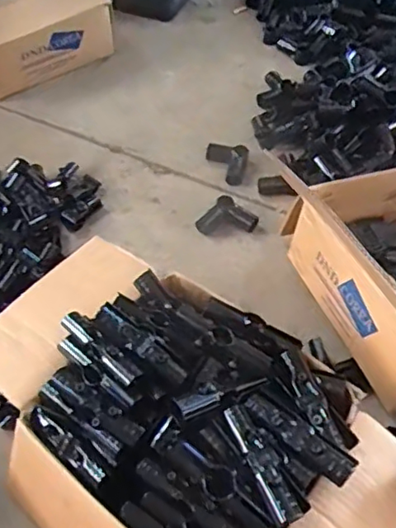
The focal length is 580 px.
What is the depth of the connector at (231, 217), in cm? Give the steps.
Edges: (195, 222), (259, 222)
Actual span ~ 11.3 cm
Span in the image = 259 - 195 = 64 px
Distance = focal length * actual span / span in the image = 580 * 11.3 / 64 = 102.4 cm
